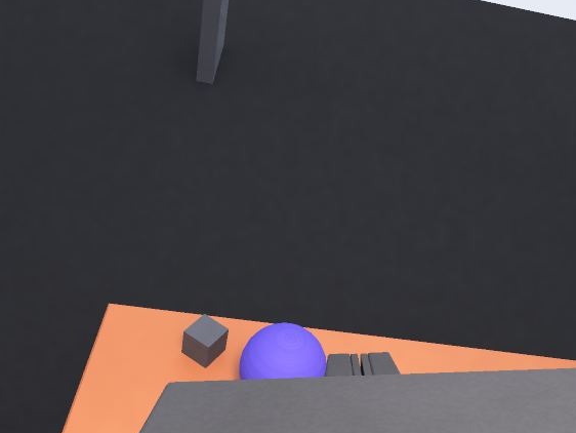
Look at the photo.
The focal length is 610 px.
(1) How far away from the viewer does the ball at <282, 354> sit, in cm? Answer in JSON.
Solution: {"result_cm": 44.9}
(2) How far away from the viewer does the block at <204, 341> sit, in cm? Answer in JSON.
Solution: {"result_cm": 49.3}
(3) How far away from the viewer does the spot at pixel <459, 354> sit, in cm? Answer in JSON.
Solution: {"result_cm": 57.7}
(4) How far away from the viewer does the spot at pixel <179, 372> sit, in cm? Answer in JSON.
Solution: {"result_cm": 49.5}
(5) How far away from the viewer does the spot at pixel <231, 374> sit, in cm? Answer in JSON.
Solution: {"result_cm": 50.5}
